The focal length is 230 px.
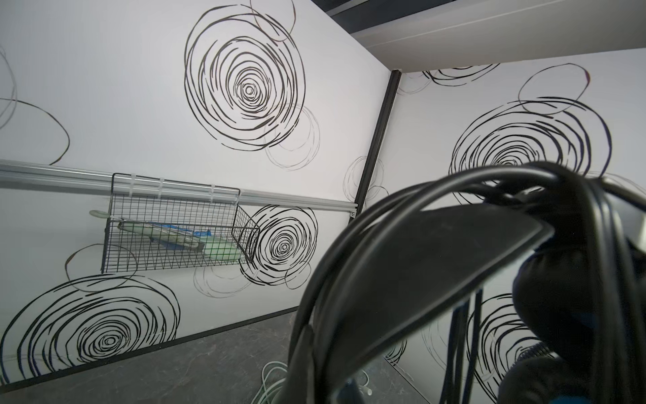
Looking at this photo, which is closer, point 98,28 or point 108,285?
point 98,28

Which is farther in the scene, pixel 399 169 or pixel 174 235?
pixel 399 169

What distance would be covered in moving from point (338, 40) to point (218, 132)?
457mm

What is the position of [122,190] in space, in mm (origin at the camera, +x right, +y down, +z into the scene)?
(-409, -30, 466)

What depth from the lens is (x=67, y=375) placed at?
1.631ft

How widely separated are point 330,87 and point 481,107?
18.18 inches

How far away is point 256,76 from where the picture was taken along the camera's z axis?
1.940ft

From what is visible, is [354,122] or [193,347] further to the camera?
[354,122]

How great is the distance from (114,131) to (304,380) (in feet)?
1.987

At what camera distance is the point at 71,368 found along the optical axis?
1.693ft

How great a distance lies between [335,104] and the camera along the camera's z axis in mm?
768

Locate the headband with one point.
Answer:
(436, 266)

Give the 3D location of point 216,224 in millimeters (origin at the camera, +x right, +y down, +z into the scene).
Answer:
(-286, 48, 619)

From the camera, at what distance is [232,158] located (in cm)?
61.7

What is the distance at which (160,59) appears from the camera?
1.538ft

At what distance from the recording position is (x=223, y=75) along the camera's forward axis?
21.52 inches

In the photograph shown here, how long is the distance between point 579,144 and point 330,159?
640 mm

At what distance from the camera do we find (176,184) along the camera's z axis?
52.3 centimetres
